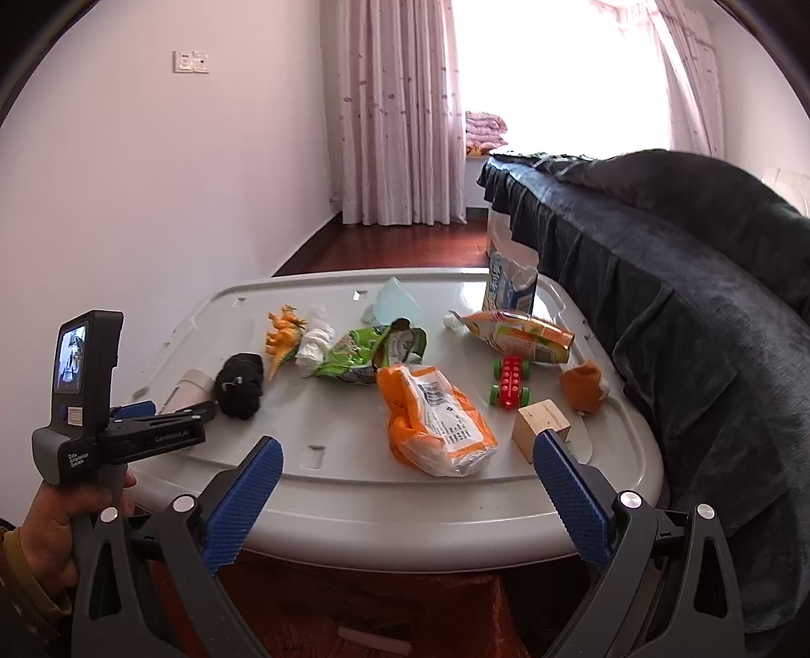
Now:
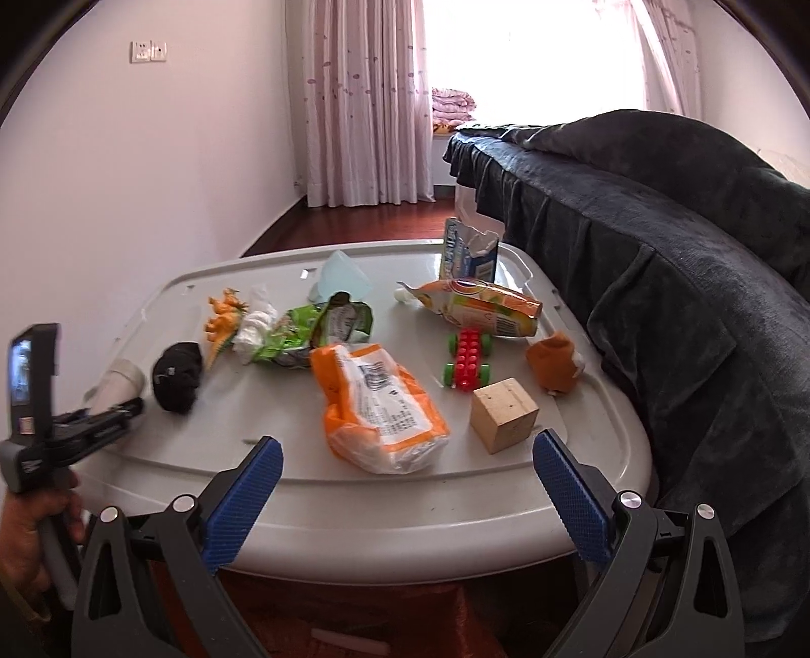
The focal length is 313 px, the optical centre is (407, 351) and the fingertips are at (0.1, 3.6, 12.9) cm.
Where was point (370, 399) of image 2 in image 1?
[430, 413]
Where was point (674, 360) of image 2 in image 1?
[684, 388]
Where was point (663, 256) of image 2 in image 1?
[680, 295]
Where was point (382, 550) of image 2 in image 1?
[438, 541]
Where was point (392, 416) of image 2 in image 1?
[449, 429]
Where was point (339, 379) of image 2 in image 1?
[406, 396]
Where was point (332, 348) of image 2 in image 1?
[397, 368]
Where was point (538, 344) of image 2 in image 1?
[571, 371]
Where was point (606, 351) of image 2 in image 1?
[628, 378]
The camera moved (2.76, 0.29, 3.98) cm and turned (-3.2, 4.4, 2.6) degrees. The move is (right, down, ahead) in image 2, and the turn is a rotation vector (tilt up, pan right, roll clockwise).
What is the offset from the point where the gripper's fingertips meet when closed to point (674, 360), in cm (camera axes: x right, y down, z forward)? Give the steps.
Match in image 1: (684, 388)
Lens distortion: too large to triangulate
Depth ≈ 18.5 cm
Right of the camera ≈ 21.8 cm
Down from the camera ≈ 0.7 cm
Offset = (right, down, depth) - fingertips = (21.8, 0.7, 18.5) - (0.1, 3.6, 12.9) = (21.7, -2.9, 5.6) cm
Between the fingers? no
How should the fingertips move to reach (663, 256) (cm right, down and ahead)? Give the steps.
Match in image 1: (680, 295)
Lens distortion: too large to triangulate
Depth ≈ 18.6 cm
Right of the camera ≈ 21.4 cm
Down from the camera ≈ -8.0 cm
Offset = (right, down, depth) - fingertips = (21.4, -8.0, 18.6) - (0.1, 3.6, 12.9) = (21.3, -11.6, 5.7) cm
Between the fingers? no
